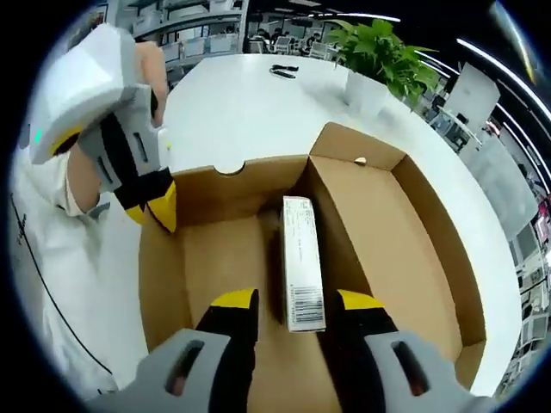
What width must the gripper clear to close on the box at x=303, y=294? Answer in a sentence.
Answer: The real width of the box at x=303, y=294 is roughly 2.8 cm.
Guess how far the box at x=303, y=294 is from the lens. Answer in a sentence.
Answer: The image puts the box at x=303, y=294 at a depth of 12.0 cm.
